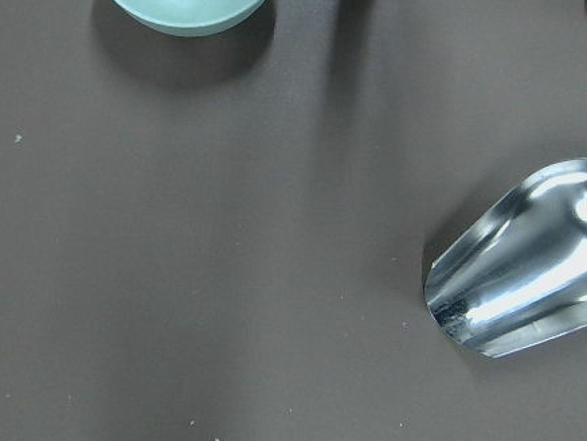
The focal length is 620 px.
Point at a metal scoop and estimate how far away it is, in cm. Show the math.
Location: (560, 257)
Edges: (522, 183), (576, 328)
Apparent span = √((576 − 522)² + (328 − 183)²) = 155 px
Physical span ≈ 9.3 cm
Distance = focal length × physical span / apparent span = 620 × 9.3 / 155 = 37.2 cm
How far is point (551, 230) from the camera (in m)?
0.395
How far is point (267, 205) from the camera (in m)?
0.430
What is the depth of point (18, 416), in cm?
40.7
